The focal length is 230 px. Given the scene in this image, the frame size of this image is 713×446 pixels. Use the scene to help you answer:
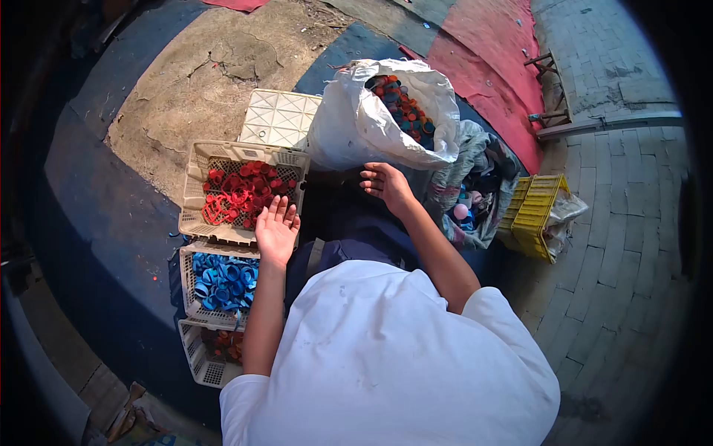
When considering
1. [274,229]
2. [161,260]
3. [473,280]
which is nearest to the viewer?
[473,280]

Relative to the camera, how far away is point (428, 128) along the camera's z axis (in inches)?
26.92

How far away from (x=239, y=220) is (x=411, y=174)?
2.423 ft

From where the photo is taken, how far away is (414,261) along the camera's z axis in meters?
0.455

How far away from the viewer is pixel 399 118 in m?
0.705

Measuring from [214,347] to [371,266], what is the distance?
97.4 cm

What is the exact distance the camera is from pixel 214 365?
825 mm

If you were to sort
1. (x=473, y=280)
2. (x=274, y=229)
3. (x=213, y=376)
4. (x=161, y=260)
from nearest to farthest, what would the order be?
(x=473, y=280) → (x=274, y=229) → (x=213, y=376) → (x=161, y=260)

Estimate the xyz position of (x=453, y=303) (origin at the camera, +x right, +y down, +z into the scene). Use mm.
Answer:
(195, 147, 375)

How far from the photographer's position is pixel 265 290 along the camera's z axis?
1.441 ft

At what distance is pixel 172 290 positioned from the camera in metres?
1.236

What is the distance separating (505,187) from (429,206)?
17.66 inches

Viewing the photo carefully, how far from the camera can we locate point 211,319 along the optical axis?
733 millimetres

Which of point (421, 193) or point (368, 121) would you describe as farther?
point (421, 193)

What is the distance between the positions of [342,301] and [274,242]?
0.820ft

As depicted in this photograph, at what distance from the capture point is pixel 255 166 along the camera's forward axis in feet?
2.807

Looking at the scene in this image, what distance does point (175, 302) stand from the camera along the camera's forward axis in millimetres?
1266

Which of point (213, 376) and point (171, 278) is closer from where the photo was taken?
point (213, 376)

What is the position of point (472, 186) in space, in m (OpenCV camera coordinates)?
(0.566, -0.175, 0.926)

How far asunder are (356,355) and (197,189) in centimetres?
88.4

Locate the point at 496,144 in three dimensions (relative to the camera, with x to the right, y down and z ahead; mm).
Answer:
(617, -332, 763)

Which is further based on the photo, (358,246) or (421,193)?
(421,193)

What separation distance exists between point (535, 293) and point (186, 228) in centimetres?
232.0
